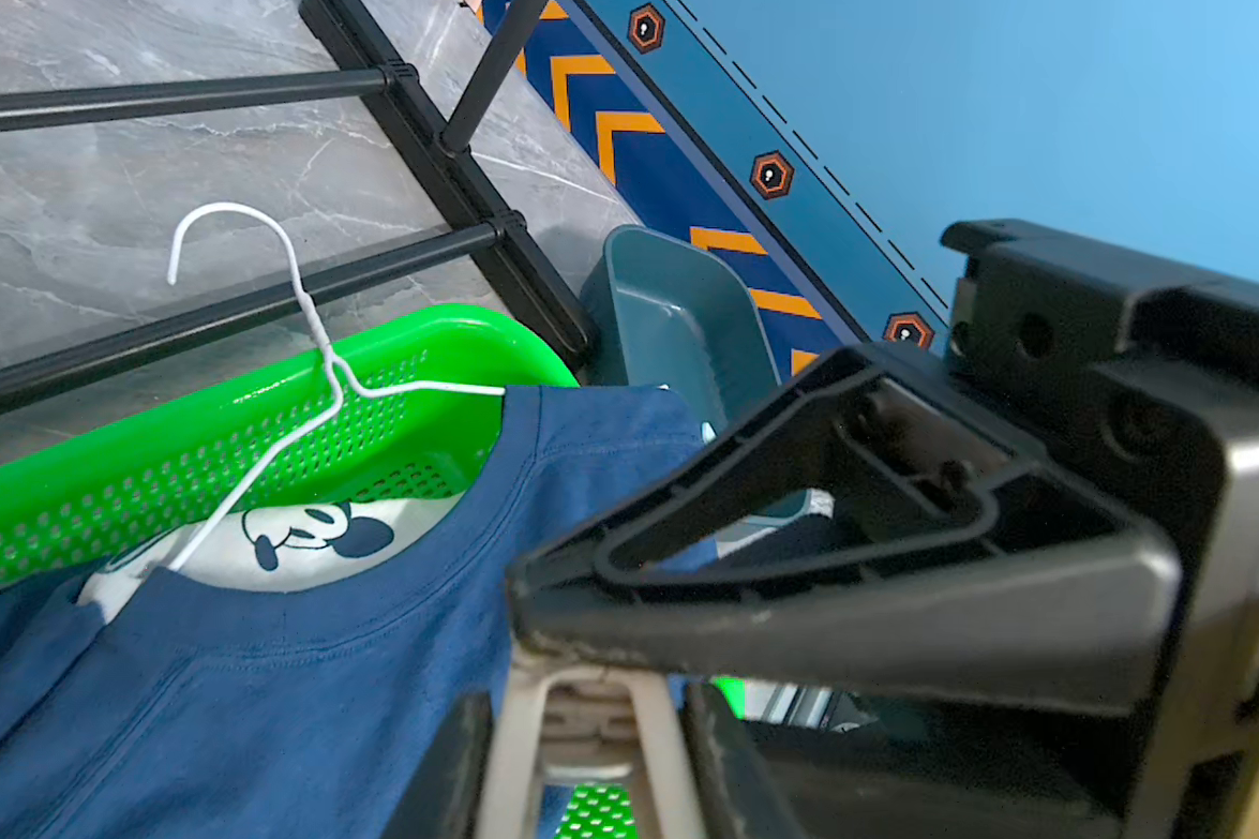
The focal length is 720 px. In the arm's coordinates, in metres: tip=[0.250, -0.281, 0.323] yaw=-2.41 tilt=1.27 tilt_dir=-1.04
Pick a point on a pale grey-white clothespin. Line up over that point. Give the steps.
Pale grey-white clothespin: pixel (578, 755)
Where the gripper would land: (593, 724)
Offset right in the image ≈ -0.002 m
Offset up in the image ≈ -0.004 m
Image right, in the arm's axes = (cos(yaw), sin(yaw)) = (cos(-2.41), sin(-2.41)) = (-0.744, -0.668)
Image up, in the arm's axes = (-sin(yaw), cos(yaw)) = (0.668, -0.744)
Move = offset right × image right + offset up × image up = -0.002 × (-0.744, -0.668) + (-0.004) × (0.668, -0.744) = (-0.001, 0.004) m
Goal = tip + move = (0.250, -0.281) + (-0.001, 0.004) = (0.249, -0.277) m
Length of the move = √((-0.001)² + 0.004²) = 0.004 m
Lined up to begin with (within 0.02 m)? 0.004 < 0.02, so yes
